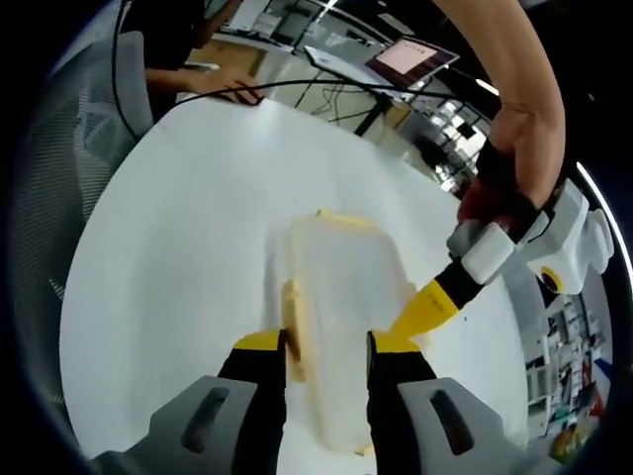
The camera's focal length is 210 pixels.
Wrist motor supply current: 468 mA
point x=447, y=198 vs point x=383, y=195, which is further away
point x=447, y=198
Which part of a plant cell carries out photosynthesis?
The chloroplast carries out photosynthesis.
Find the depth of the container at x=341, y=297. Use millimetres.
220 millimeters
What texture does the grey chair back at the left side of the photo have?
It has a fine, woven mesh texture.
How far off is point x=338, y=351 from whoever took this picture (millimetres)?
183 millimeters
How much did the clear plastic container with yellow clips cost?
The photo can't tell us what the container cost.
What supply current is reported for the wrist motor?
468 mA
Estimate the distance between the camera and point x=455, y=369. Use millimetres.
243 millimeters
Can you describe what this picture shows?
Yellow-tipped grippers reach around a translucent container on a white table, with a person's arm at the right, another person's hand at the upper left, and an office-like room behind.
